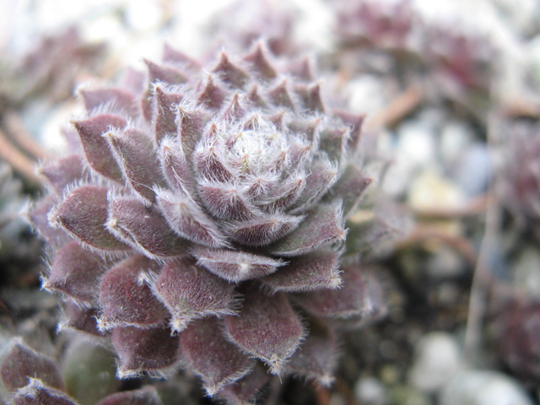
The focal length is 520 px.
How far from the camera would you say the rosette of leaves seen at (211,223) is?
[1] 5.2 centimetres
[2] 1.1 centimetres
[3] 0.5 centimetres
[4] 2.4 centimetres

1

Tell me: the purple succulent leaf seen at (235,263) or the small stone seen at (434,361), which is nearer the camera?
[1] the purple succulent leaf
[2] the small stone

1

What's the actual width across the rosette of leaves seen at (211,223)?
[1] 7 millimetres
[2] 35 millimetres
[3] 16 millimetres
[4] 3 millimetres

2

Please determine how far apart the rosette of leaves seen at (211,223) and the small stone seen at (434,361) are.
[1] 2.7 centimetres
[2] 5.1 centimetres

2

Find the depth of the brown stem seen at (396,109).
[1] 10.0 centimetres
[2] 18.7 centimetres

1

